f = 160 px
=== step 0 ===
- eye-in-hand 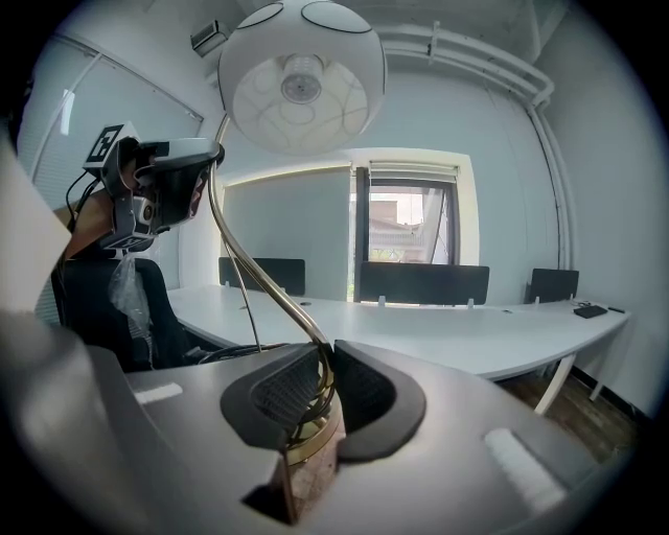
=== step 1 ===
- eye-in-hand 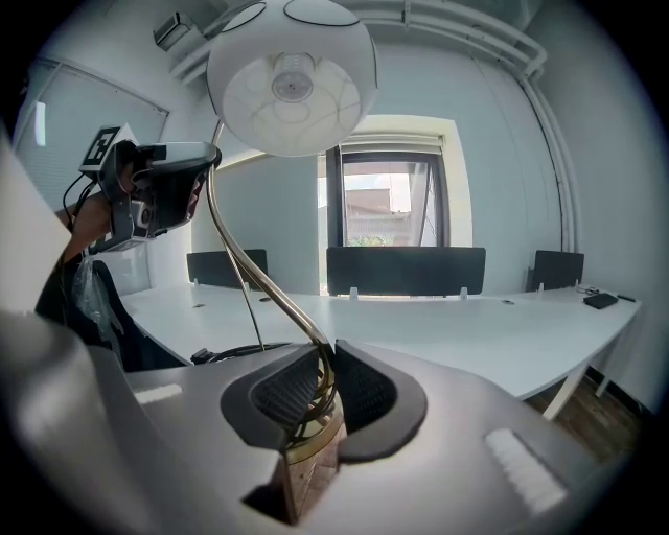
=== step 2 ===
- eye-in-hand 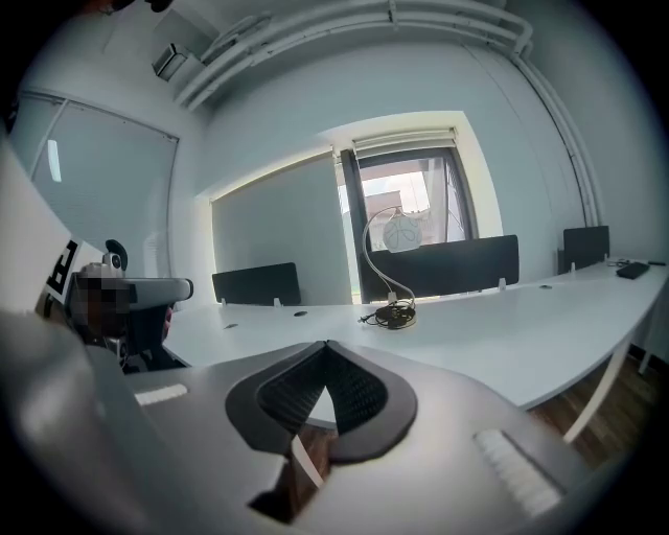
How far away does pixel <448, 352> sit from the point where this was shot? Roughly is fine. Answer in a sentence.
The depth is 29 centimeters.
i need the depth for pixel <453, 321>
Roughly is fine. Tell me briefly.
42 centimeters, roughly.
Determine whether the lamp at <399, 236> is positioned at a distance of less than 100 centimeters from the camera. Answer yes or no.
yes
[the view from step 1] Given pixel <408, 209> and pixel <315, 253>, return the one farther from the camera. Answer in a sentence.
That's pixel <408, 209>.
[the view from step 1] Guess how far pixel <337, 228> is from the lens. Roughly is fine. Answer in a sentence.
I'd say 101 centimeters.
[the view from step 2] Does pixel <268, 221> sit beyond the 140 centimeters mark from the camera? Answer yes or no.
no
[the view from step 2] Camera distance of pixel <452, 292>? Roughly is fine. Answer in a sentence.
It's about 60 centimeters away.
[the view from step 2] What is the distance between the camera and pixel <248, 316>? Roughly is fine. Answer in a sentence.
Its depth is about 75 centimeters.
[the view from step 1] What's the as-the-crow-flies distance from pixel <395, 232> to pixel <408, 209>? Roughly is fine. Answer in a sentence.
I'd say 21 centimeters.
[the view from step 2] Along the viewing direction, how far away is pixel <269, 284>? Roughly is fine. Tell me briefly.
87 centimeters or so.
